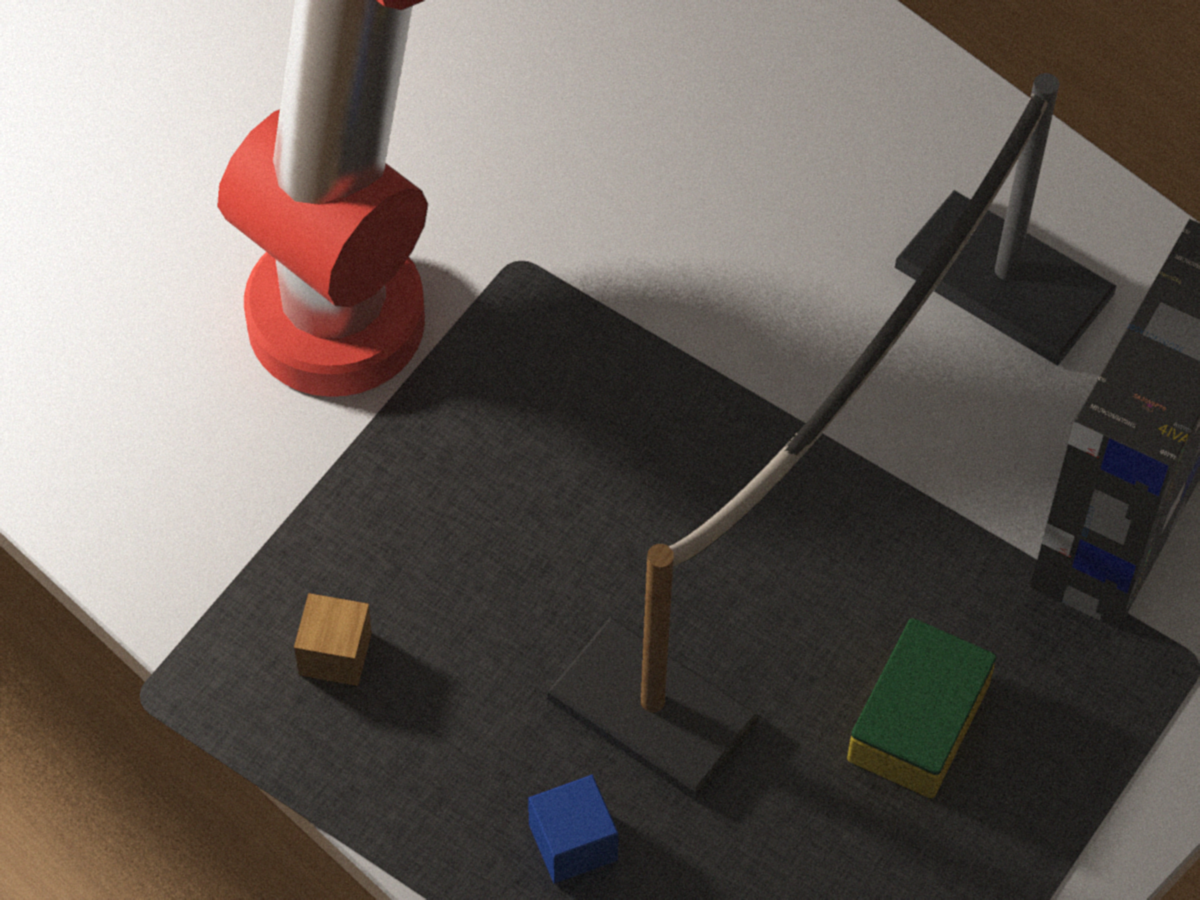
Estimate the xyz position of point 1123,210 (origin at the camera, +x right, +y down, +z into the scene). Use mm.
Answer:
(349, -160, 2101)

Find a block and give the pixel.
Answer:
[333,639]

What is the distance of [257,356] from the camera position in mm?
2027

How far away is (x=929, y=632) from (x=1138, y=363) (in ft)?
0.70

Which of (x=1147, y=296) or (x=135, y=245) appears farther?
(x=135, y=245)

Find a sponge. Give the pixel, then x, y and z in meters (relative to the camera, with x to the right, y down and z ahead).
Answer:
(921, 707), at (0.190, 0.152, 1.868)

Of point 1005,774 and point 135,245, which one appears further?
point 135,245

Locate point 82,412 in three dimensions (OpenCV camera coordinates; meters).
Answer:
(-0.330, -0.024, 2.013)

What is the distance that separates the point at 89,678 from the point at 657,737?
2.885ft

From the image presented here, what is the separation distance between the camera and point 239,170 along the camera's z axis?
1.91 m

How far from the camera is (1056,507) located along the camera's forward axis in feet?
6.12

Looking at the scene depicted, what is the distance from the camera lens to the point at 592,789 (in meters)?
1.84

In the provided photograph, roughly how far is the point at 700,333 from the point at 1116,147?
38.82 inches

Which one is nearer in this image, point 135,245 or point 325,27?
point 325,27

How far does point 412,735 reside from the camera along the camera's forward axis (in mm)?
1898

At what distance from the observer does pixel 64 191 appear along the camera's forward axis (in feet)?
6.89

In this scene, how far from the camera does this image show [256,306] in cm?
201.4

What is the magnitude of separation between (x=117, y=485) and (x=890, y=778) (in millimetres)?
518

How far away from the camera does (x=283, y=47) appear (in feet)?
7.10
